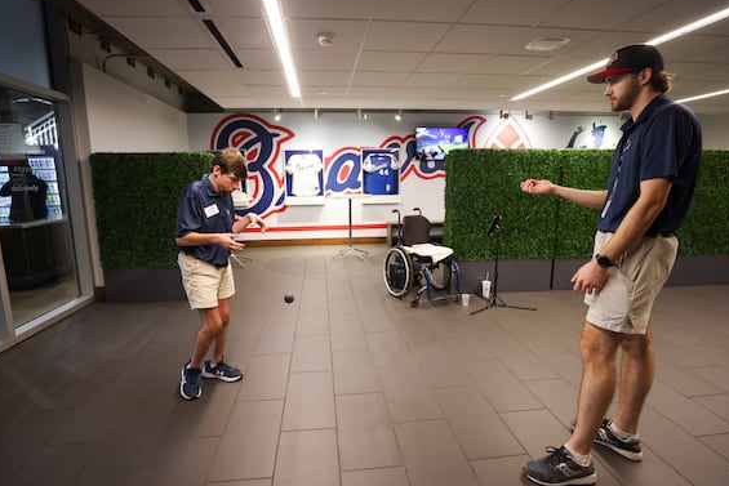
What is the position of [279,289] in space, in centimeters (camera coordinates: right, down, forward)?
(-109, 59, 464)

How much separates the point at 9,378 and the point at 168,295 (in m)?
1.67

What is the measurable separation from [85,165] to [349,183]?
4514 millimetres

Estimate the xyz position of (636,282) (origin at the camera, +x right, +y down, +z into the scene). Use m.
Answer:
(1.06, 0.16, 1.44)

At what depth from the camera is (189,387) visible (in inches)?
90.1

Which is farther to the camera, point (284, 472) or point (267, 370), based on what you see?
point (267, 370)

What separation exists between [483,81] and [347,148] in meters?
3.07

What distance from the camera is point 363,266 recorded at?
19.1ft

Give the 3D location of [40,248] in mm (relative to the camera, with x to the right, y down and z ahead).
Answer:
(-3881, 61, 4309)

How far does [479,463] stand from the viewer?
1.77 meters

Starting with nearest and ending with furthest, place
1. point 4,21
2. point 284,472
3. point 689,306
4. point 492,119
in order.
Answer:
point 284,472 < point 4,21 < point 689,306 < point 492,119

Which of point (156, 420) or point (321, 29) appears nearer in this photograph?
point (156, 420)

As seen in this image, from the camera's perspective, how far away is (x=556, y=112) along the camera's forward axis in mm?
7732

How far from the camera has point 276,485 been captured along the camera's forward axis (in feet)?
5.42

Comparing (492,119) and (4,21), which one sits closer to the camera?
(4,21)

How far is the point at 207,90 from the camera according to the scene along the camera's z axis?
17.5 ft

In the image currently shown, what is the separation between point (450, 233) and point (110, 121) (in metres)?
4.21

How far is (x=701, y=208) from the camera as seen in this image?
453 centimetres

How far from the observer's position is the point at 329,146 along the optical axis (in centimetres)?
731

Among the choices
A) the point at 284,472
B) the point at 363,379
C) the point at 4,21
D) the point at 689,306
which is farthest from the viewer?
the point at 689,306

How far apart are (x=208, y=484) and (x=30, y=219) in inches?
152

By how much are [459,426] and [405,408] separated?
32cm

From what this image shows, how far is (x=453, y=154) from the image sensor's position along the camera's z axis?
4.19m
